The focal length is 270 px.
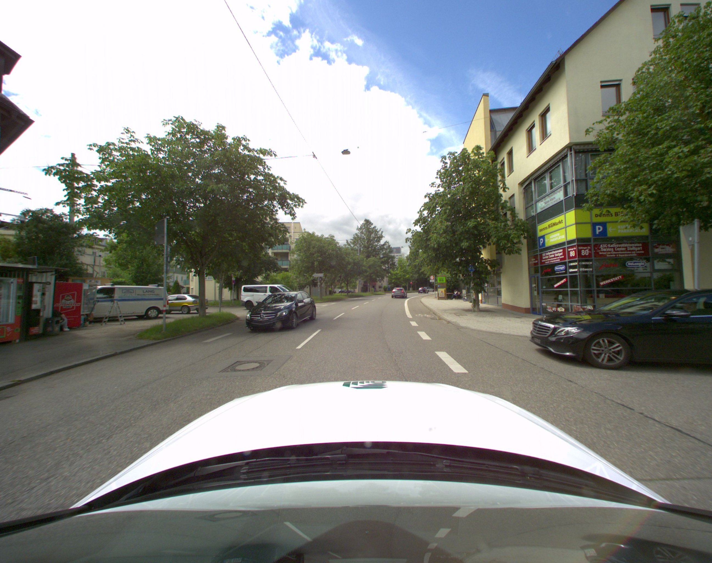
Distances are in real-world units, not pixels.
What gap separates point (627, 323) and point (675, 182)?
5.09 meters

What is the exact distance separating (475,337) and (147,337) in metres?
10.8

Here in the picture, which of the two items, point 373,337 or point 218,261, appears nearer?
point 373,337

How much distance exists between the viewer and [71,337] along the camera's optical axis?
962 cm

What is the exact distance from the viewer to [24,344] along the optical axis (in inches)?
325

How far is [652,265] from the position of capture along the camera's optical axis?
11.2 m

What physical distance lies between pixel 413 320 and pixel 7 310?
14040 mm

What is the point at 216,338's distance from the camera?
30.0 feet

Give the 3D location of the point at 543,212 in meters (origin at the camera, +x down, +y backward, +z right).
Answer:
(-3.49, -13.94, 9.54)

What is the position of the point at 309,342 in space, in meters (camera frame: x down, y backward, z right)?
(1.74, -7.48, -1.43)

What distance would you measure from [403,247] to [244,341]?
154ft

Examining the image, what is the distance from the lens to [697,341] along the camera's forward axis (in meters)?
4.58

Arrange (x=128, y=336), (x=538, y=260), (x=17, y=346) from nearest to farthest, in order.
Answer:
(x=17, y=346), (x=128, y=336), (x=538, y=260)

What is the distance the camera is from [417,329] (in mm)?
9745

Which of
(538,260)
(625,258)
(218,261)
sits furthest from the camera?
(218,261)

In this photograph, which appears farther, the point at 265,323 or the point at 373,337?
the point at 265,323

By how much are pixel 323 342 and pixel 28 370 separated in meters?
6.39

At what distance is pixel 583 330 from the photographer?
198 inches

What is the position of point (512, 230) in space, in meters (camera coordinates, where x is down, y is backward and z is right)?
(-2.68, -14.59, 8.30)

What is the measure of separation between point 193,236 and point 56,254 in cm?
878

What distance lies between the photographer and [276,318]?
9691 millimetres

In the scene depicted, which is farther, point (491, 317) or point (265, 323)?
point (491, 317)

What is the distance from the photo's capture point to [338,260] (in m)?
35.5
